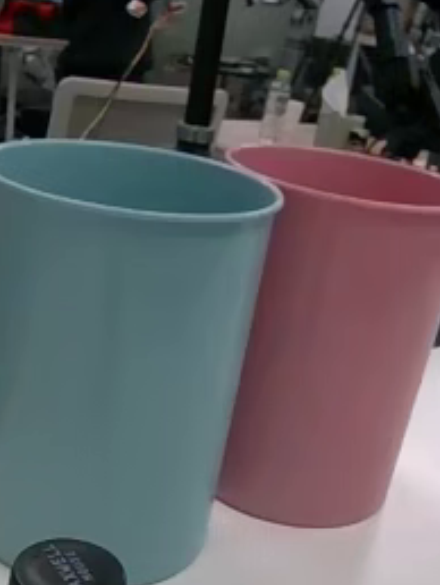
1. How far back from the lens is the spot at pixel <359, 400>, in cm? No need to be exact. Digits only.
56
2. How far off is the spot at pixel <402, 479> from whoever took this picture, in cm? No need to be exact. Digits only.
68
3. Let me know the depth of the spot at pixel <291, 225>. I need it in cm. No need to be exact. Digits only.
52
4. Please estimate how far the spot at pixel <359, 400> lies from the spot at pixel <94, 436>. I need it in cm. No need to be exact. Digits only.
19
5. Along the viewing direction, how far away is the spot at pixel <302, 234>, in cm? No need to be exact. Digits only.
52
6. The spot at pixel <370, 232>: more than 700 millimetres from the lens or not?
nope
